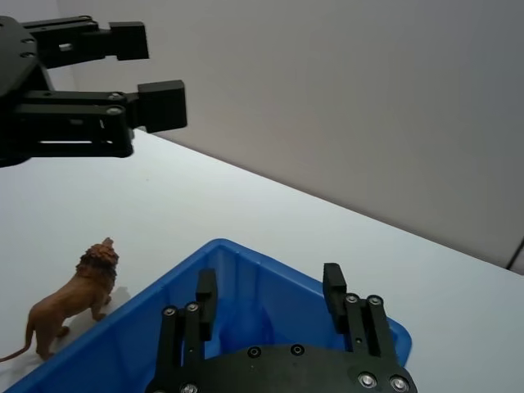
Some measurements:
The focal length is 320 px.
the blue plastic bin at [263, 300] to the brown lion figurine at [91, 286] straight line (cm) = 15.0
